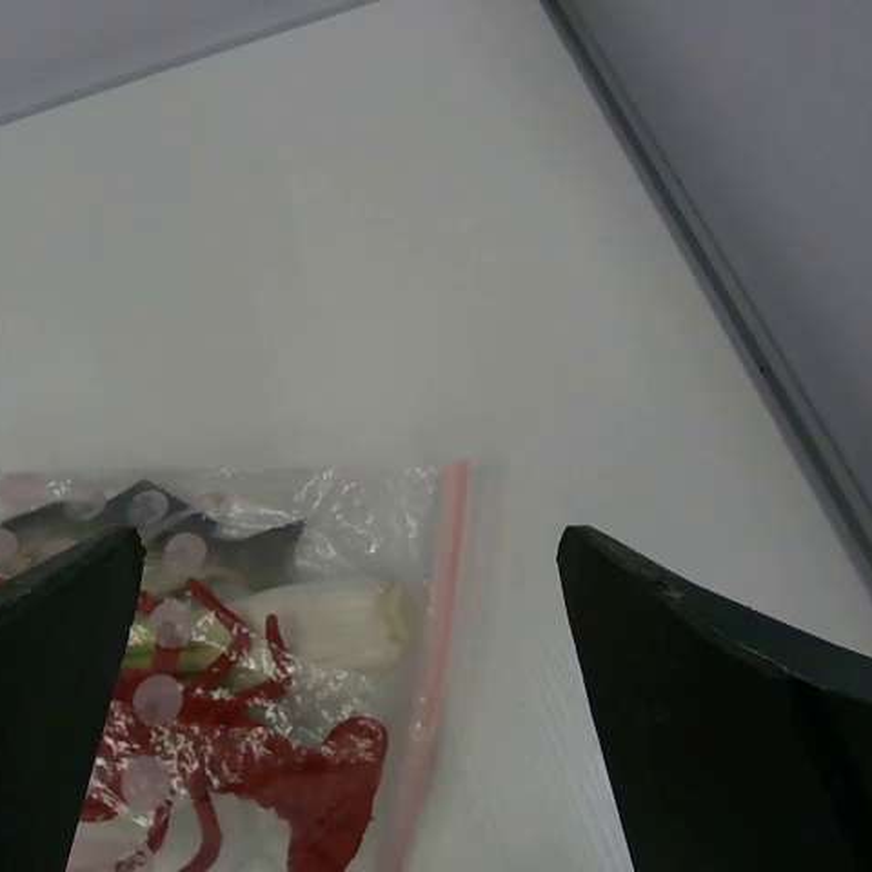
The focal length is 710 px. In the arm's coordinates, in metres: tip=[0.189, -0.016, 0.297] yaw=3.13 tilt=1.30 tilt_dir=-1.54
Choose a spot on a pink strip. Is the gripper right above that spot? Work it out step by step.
Pink strip: at (456, 476)
Going straight down, the gripper lands at: (432, 680)
Gap right in the image ≈ 0.021 m
Gap up in the image ≈ 0.123 m
Image right, in the arm's axes = (cos(yaw), sin(yaw)) = (cos(3.13), sin(3.13)) = (-1.000, 0.012)
Image up, in the arm's axes = (-sin(yaw), cos(yaw)) = (-0.012, -1.000)
Move = gap right · image right + gap up · image up = 0.021 · (-1.000, 0.012) + 0.123 · (-0.012, -1.000) = (-0.022, -0.123) m
Target = tip + move = (0.189, -0.016) + (-0.022, -0.123) = (0.167, -0.139) m
Length of the move = √((-0.022)² + (-0.123)²) = 0.125 m
Lined up (within 0.02 m)? 0.125 ≥ 0.02, so no
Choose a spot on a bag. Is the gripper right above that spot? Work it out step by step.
Bag: at (266, 745)
Going straight down, the gripper lands at: (432, 680)
Gap right in the image ≈ -0.083 m
Gap up in the image ≈ -0.035 m
Image right, in the arm's axes = (cos(yaw), sin(yaw)) = (cos(3.13), sin(3.13)) = (-1.000, 0.012)
Image up, in the arm's axes = (-sin(yaw), cos(yaw)) = (-0.012, -1.000)
Move = gap right · image right + gap up · image up = -0.083 · (-1.000, 0.012) + (-0.035) · (-0.012, -1.000) = (0.083, 0.034) m
Target = tip + move = (0.189, -0.016) + (0.083, 0.034) = (0.272, 0.018) m
Length of the move = √(0.083² + 0.034²) = 0.090 m
Lined up (within 0.02 m)? 0.090 ≥ 0.02, so no
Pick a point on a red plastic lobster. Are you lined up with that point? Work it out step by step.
Red plastic lobster: at (217, 749)
Going straight down, the gripper lands at: (432, 680)
Gap right in the image ≈ -0.109 m
Gap up in the image ≈ -0.037 m
Image right, in the arm's axes = (cos(yaw), sin(yaw)) = (cos(3.13), sin(3.13)) = (-1.000, 0.012)
Image up, in the arm's axes = (-sin(yaw), cos(yaw)) = (-0.012, -1.000)
Move = gap right · image right + gap up · image up = -0.109 · (-1.000, 0.012) + (-0.037) · (-0.012, -1.000) = (0.109, 0.036) m
Target = tip + move = (0.189, -0.016) + (0.109, 0.036) = (0.298, 0.020) m
Length of the move = √(0.109² + 0.036²) = 0.115 m
Lined up (within 0.02 m)? 0.115 ≥ 0.02, so no
